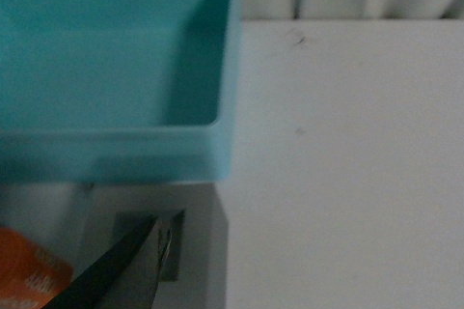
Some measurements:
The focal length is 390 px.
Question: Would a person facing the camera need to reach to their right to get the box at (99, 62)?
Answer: yes

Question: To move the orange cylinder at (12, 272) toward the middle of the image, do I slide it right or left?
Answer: right

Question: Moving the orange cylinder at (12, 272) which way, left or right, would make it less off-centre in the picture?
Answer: right

